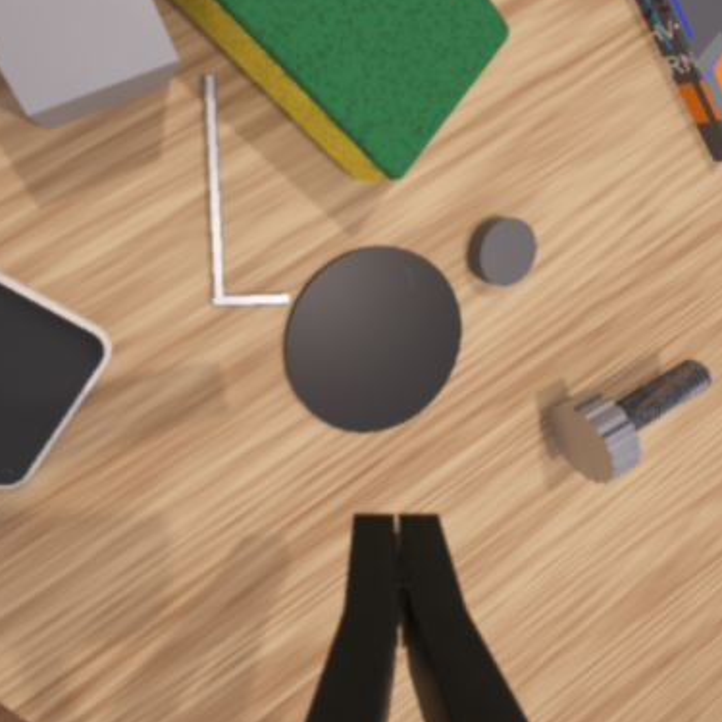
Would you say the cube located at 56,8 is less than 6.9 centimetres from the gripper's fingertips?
No.
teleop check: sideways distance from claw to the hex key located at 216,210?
6.2 centimetres left, roughly.
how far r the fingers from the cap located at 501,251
Close to 15.6 centimetres.
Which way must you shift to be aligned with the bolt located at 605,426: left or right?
Confirmed: right.
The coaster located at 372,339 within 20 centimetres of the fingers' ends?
Yes.
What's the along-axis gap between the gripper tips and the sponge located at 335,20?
9.3 centimetres along the approach axis.
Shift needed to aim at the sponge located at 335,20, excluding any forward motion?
You'd go 1.6 centimetres left and 12.6 centimetres up.
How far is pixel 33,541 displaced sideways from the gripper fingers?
14.2 centimetres left.
